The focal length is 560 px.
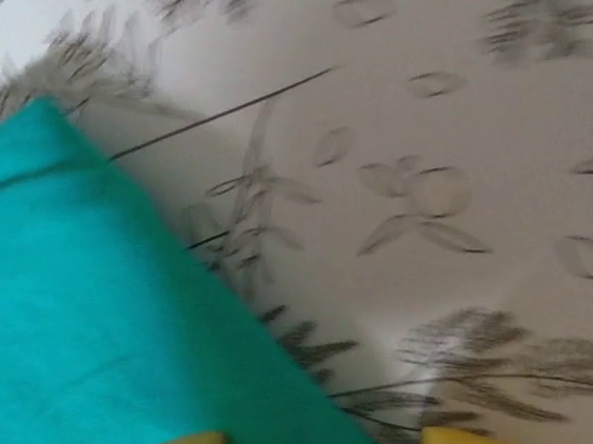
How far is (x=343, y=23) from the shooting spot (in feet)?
0.277

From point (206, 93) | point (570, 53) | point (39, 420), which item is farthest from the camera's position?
point (39, 420)

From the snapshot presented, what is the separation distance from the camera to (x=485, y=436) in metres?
0.089

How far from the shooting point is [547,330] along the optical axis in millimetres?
82

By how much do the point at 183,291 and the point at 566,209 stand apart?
63 mm

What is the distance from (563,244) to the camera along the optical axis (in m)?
0.079

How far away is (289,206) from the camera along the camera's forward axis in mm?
93

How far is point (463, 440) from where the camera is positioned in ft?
0.267

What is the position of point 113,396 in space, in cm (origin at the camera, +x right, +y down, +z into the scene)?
(-3.5, 3.3, 10.6)

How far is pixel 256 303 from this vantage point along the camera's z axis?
0.327ft

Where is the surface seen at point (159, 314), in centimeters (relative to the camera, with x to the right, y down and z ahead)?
(-2.4, 1.6, 9.9)

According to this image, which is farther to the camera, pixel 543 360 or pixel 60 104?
pixel 60 104

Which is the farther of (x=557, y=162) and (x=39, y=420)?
(x=39, y=420)

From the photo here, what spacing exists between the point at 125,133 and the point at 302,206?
36mm

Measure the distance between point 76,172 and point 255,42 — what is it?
4.0cm

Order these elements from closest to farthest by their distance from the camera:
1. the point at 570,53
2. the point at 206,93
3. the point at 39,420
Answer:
1. the point at 570,53
2. the point at 206,93
3. the point at 39,420

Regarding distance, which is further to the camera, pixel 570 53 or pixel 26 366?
pixel 26 366

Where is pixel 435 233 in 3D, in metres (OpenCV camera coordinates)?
(0.021, 0.002, 0.085)

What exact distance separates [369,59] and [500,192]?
2.8 cm

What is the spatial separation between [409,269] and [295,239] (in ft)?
0.065

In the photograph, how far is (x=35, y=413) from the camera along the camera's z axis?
0.379 ft

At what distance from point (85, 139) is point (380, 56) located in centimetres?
5.7

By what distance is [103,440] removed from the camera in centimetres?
11.0
